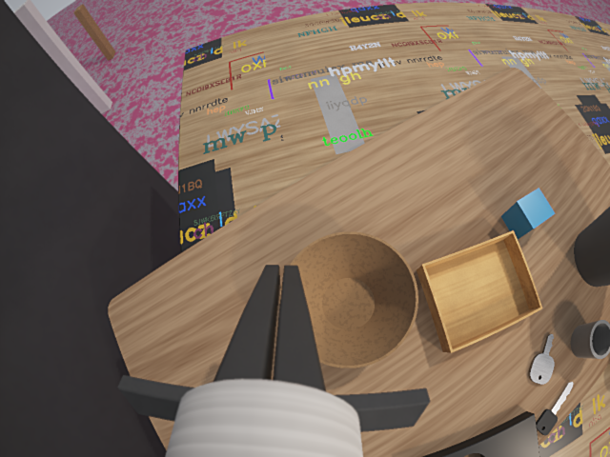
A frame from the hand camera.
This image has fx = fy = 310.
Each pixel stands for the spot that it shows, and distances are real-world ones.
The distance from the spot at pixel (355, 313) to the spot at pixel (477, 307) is 0.102 m.
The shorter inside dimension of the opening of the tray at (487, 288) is 0.068 m.
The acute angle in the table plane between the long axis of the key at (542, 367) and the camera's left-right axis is 65 degrees.
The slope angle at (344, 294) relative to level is 0 degrees.
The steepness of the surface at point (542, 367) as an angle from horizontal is 0 degrees.
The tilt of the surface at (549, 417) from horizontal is 1 degree.
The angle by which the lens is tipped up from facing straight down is 22 degrees.
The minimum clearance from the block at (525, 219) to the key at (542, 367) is 0.093 m.
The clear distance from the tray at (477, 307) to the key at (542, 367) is 0.030 m.
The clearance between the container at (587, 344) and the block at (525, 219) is 0.105 m.
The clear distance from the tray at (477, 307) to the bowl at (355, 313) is 0.021 m.
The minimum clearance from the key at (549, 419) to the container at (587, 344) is 0.024 m.
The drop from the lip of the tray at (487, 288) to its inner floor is 0.019 m.
